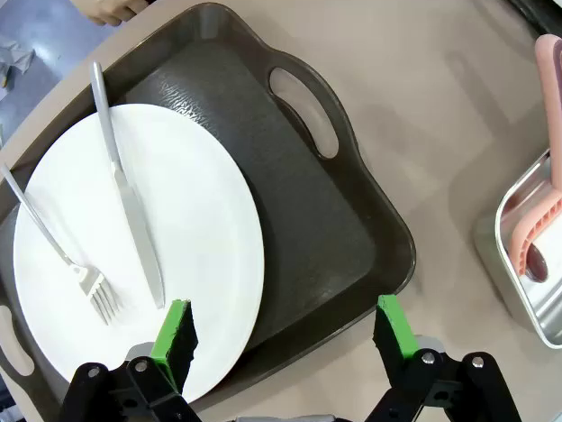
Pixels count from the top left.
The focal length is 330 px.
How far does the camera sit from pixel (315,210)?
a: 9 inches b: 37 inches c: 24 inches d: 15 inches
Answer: a
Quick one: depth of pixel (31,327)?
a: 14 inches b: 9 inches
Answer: b
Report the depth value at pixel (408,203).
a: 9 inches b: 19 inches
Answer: a
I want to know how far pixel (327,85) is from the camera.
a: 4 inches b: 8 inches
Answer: b
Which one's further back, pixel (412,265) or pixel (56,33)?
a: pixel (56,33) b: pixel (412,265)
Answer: a
